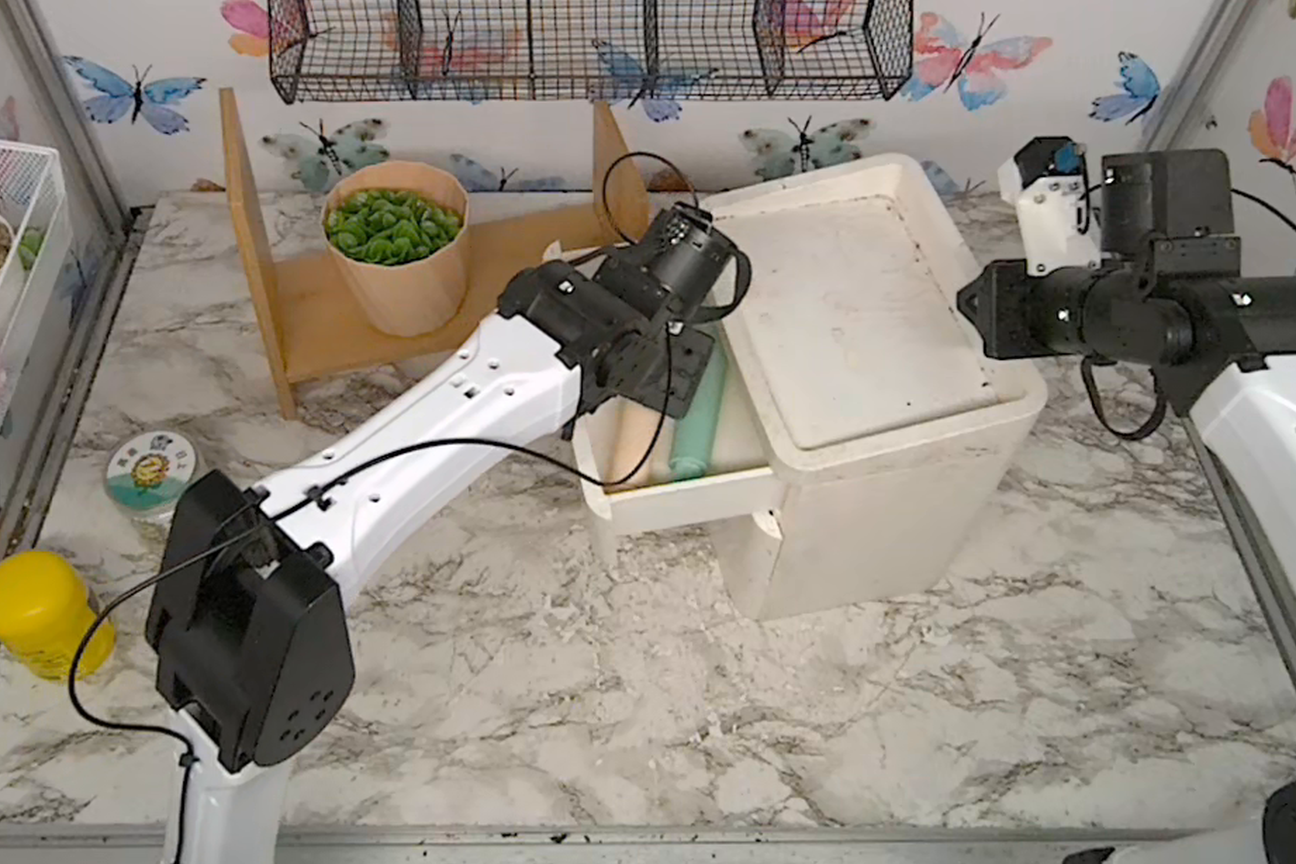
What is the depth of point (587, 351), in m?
0.578
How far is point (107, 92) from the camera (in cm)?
113.4
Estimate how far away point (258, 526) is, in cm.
50.3
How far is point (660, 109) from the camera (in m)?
1.193
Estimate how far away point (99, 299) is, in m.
1.218
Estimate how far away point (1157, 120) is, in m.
1.155
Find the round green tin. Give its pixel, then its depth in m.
(149, 472), 0.921 m
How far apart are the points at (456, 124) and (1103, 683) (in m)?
0.848
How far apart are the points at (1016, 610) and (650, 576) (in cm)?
32.1
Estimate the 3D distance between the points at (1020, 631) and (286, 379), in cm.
69.8
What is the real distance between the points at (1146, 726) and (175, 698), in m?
0.760
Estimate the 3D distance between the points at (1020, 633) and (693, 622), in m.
0.283
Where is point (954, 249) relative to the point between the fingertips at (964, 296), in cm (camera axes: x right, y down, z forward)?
-0.2, -3.6, 1.6
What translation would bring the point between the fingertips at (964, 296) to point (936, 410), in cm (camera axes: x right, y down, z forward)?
-3.9, 8.3, -5.0
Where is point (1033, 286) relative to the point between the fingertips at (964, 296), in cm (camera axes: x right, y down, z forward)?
0.5, -0.4, -10.9
